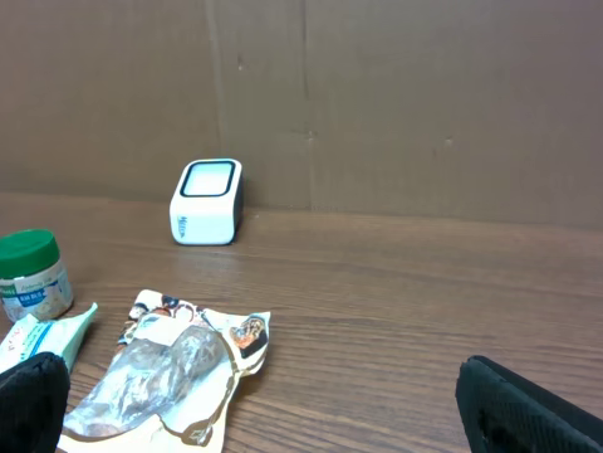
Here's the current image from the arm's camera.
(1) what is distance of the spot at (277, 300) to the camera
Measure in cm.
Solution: About 44.3 centimetres.
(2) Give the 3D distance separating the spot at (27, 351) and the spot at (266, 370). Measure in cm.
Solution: About 21.0 centimetres.
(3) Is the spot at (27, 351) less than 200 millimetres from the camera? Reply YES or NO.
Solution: NO.
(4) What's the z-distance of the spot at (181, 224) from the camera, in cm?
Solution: About 54.9 centimetres.
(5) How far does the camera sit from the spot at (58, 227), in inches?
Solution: About 25.2 inches.
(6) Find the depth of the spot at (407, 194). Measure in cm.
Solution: About 62.0 centimetres.
